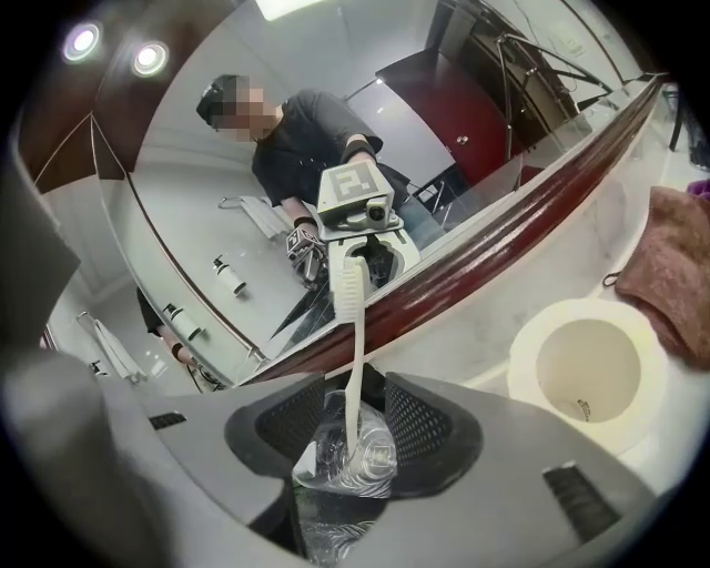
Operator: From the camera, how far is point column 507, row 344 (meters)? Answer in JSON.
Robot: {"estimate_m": 0.108}
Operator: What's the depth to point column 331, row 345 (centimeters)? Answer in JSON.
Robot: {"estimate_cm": 13.1}
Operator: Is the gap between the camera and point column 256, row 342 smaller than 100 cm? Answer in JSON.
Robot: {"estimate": true}
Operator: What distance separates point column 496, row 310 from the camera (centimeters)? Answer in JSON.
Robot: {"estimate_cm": 9.6}
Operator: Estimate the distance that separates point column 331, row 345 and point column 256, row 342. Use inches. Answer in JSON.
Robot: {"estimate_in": 23.3}
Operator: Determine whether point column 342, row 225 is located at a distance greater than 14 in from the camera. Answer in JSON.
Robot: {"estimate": false}
